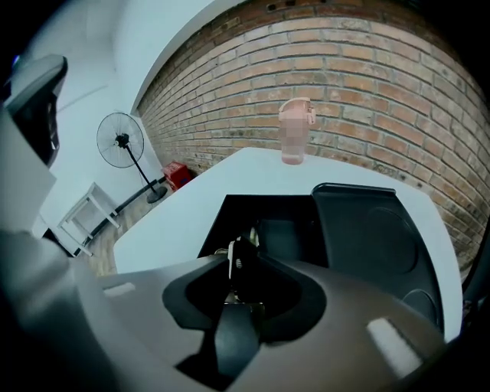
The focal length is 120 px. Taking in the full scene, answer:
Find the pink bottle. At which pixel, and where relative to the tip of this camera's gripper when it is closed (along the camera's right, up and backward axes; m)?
(295, 130), offset (0.145, 0.231, -0.168)

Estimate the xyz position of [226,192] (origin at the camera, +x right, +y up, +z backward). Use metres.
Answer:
(-0.045, 0.008, -0.289)

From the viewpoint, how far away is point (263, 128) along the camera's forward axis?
53.2 cm

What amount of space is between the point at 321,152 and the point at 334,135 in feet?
0.298

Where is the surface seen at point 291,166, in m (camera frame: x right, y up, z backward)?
(0.147, 0.091, -0.339)

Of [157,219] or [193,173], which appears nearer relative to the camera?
[157,219]

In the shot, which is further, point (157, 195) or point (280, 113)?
point (157, 195)

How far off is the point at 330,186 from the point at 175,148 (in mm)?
1552

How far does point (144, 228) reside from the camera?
0.231 m

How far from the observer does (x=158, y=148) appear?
62.18 inches

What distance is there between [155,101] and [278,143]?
4.759 feet

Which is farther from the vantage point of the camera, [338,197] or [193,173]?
[193,173]

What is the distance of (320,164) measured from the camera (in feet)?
1.064

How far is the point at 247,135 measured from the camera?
614 mm

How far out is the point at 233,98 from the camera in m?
0.507

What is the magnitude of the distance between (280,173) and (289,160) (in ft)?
0.226

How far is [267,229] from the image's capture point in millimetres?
185

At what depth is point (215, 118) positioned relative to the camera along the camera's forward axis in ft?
2.140
